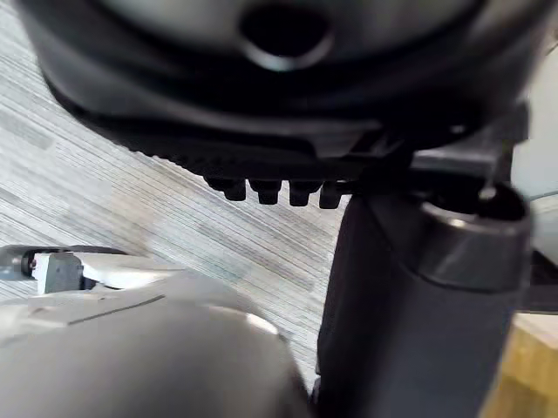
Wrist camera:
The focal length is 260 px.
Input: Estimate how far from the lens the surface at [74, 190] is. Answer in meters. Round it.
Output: Approximately 0.51 meters.
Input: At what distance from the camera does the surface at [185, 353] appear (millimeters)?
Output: The surface at [185, 353] sits about 97 millimeters away.
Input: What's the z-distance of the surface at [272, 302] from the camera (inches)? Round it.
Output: 22 inches, roughly.
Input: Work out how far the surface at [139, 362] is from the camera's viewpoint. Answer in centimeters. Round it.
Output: It's 9 centimeters away.
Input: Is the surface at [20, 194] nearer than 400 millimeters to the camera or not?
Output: No
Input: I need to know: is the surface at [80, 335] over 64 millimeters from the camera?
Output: Yes
